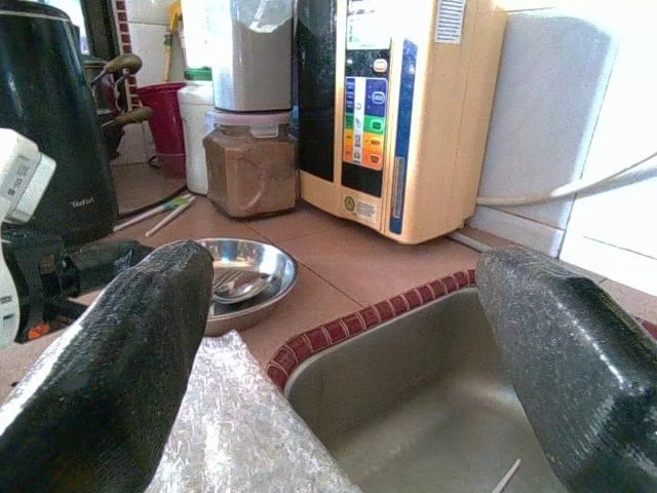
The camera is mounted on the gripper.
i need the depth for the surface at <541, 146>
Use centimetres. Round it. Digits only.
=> 50
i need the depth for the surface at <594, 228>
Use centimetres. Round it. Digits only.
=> 47
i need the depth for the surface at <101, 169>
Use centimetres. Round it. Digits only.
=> 52
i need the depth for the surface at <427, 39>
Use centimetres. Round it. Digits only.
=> 40
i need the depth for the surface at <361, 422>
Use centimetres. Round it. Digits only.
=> 42
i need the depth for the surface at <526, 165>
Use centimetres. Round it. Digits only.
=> 52
